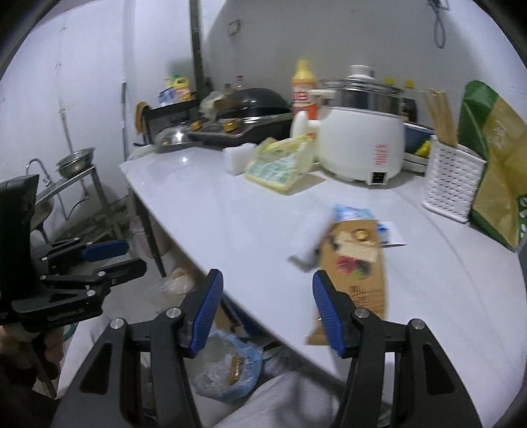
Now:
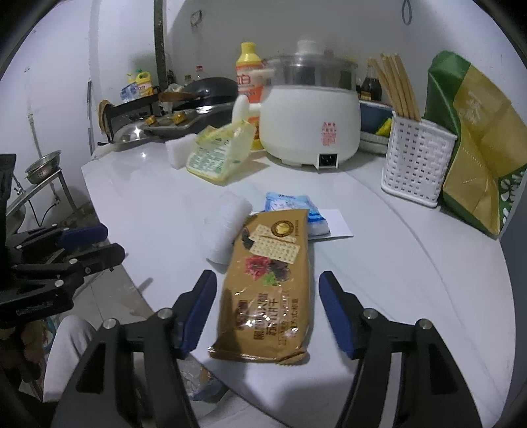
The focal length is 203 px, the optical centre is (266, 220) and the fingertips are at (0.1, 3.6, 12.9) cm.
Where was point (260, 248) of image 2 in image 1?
[345, 250]
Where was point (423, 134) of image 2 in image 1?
[459, 159]
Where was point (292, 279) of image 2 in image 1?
[374, 274]
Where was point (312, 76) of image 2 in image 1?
[366, 100]
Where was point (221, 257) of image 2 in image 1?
[309, 257]
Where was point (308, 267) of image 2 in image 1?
[382, 267]
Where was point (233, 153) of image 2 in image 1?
[297, 166]
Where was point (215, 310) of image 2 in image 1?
[305, 303]
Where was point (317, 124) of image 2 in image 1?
[370, 145]
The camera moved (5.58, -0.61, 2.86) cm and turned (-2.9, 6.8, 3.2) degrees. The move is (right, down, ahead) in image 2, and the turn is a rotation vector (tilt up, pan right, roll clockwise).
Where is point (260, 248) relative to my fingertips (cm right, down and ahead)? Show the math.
Same point in image 1: (345, 250)
Lens distortion: too large to triangulate
Depth ~ 14.8 cm
Right of the camera = (x - centre x) * depth / focal length = (260 - 266) * 14.8 / 203 = -0.4 cm
Down from the camera = (y - centre y) * depth / focal length = (248 - 220) * 14.8 / 203 = 2.0 cm
Offset = (right, down, depth) - fingertips = (-0.4, 2.0, 14.8) - (0.1, 3.6, 12.9) = (-0.5, -1.6, 1.9) cm
Between the fingers? no
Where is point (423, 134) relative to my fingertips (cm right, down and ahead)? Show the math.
Same point in image 1: (459, 159)
Lens distortion: too large to triangulate
Depth ~ 18.1 cm
Right of the camera ~ 19.8 cm
Down from the camera ~ -10.8 cm
Offset = (right, down, depth) - fingertips = (19.8, -10.8, 18.1) - (0.1, 3.6, 12.9) = (19.7, -14.4, 5.2) cm
Between the fingers? no
